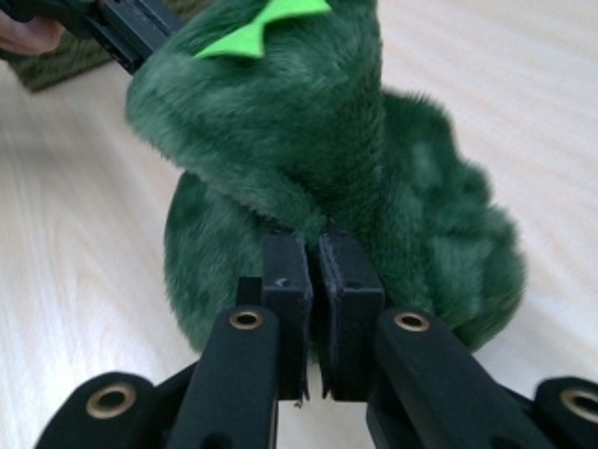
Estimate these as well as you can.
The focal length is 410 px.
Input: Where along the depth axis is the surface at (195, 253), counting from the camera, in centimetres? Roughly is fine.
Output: 11
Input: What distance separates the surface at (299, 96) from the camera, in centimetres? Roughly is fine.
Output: 9
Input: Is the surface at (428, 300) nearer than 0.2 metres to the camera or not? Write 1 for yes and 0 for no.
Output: 1
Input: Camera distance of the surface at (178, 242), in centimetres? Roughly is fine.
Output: 12
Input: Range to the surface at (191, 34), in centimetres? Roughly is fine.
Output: 9
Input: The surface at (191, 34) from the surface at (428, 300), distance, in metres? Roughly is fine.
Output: 0.09
